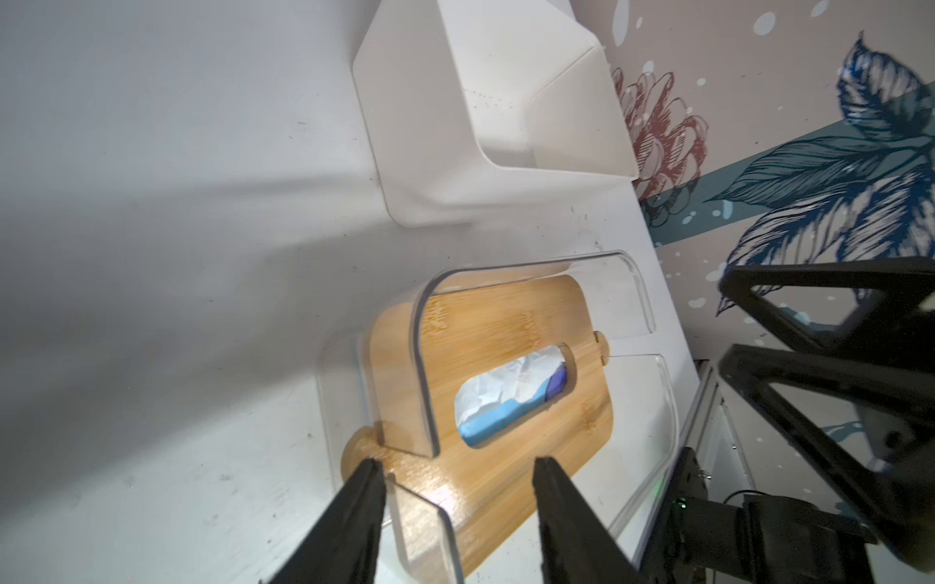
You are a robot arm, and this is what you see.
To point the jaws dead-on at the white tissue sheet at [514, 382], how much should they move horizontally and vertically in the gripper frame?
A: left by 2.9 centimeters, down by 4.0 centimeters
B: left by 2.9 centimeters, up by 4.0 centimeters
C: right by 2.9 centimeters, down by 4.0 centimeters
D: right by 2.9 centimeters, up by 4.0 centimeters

C

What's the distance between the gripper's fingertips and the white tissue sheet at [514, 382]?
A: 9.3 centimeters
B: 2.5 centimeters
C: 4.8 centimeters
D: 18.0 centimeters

A

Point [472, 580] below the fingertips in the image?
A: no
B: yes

B

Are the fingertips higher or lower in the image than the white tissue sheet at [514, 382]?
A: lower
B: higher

A

